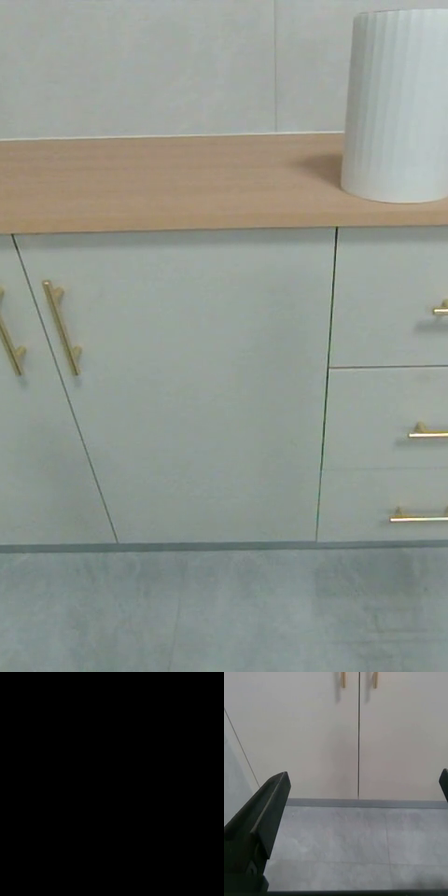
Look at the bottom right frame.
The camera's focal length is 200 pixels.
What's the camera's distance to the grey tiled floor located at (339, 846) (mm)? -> The grey tiled floor located at (339, 846) sits about 865 mm away.
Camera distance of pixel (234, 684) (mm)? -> Approximately 586 mm.
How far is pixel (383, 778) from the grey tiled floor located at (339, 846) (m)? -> Around 0.345 m, point to point.
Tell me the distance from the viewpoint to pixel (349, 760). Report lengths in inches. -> Its depth is about 29.2 in.
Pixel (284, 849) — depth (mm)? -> Its depth is about 870 mm.
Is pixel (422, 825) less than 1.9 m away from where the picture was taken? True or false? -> true
